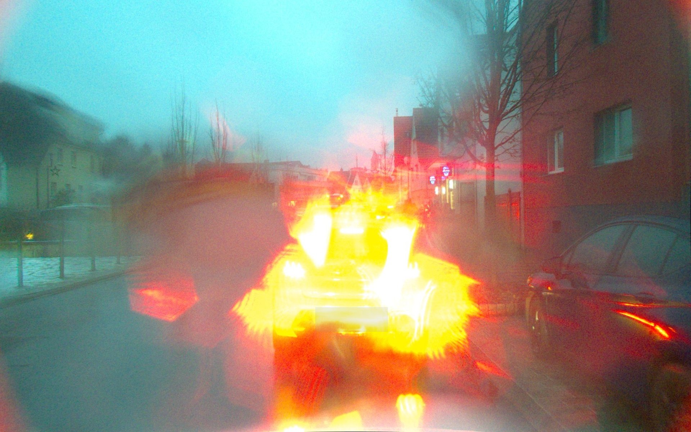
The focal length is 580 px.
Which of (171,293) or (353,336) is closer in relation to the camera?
(353,336)

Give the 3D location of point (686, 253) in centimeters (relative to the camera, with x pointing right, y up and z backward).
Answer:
(214, -25, -370)

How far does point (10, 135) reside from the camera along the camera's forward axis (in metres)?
18.9

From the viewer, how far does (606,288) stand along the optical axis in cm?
454

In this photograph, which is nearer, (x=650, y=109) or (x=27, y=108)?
(x=650, y=109)

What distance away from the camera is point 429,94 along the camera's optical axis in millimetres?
9924

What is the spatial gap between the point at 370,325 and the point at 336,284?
519 millimetres

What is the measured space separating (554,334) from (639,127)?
769 centimetres

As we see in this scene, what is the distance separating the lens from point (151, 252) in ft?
56.5

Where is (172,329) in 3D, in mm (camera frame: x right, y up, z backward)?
(-2326, -1448, -7574)

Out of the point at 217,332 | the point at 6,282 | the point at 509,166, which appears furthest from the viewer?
the point at 509,166

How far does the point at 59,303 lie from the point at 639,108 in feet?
37.0

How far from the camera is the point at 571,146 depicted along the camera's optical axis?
15.0 meters

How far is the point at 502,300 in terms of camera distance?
29.1ft

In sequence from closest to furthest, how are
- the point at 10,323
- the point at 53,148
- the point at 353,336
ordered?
1. the point at 353,336
2. the point at 10,323
3. the point at 53,148

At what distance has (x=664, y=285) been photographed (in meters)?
3.77

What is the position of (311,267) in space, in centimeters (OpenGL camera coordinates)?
(-41, -55, -608)

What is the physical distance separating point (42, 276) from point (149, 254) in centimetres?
404

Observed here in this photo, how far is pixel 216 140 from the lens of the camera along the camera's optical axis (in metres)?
30.9

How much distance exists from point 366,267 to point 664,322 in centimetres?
293

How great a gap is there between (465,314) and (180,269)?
8783 millimetres

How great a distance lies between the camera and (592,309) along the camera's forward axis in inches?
184

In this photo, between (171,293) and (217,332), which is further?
(171,293)
